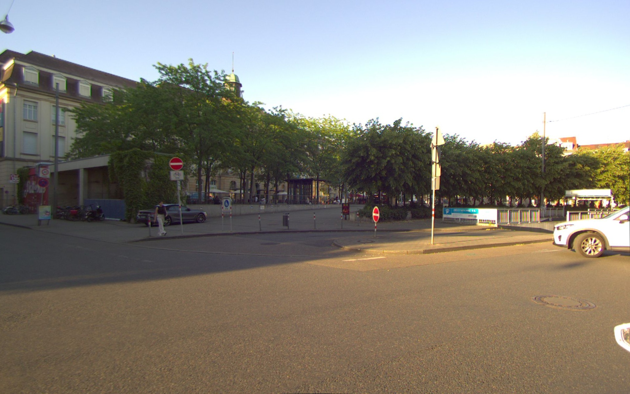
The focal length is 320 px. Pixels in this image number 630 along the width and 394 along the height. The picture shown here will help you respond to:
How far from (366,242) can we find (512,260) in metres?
4.58

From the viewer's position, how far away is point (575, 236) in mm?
9715

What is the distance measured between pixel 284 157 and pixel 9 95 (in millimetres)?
42427

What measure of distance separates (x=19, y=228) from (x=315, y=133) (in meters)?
31.9

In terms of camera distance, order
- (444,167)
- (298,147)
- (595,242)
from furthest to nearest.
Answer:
1. (298,147)
2. (444,167)
3. (595,242)

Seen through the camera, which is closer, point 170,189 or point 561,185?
point 170,189

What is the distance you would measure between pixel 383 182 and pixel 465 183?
11578 mm

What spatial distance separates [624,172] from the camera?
37.4m

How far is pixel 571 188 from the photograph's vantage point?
33347 millimetres

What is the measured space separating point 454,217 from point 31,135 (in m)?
59.5

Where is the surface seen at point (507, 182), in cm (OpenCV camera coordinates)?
(1989, -168, 3377)

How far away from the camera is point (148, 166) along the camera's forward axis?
23771mm

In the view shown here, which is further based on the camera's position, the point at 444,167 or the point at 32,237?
the point at 444,167

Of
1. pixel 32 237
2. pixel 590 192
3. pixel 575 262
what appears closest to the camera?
pixel 575 262

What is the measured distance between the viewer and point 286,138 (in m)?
37.0

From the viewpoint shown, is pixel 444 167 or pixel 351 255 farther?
pixel 444 167

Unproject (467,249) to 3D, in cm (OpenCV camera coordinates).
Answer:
(519, 165, 1115)

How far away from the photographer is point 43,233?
52.1 feet

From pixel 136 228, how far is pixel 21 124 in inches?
1785

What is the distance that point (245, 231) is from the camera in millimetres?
16778

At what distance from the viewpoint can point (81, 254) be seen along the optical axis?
9453 millimetres

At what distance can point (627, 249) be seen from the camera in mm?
9057

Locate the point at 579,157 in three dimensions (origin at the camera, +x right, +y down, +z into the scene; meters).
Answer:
(29.12, -4.45, 35.82)
